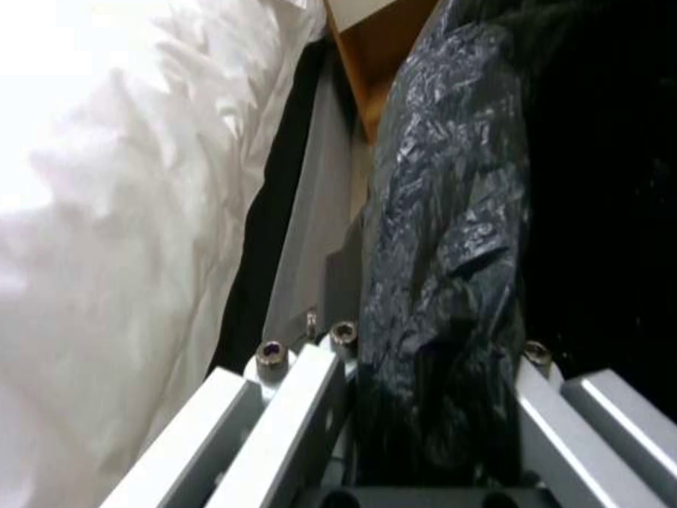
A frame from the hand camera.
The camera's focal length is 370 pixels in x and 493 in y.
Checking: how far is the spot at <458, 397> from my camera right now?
about 3.0 inches
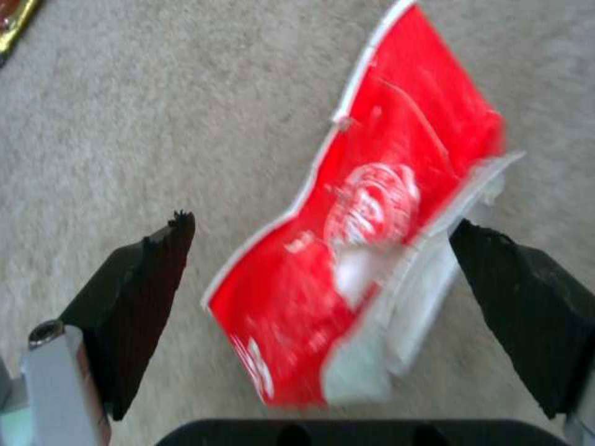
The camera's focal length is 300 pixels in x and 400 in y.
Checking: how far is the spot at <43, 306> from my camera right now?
about 7.2 inches
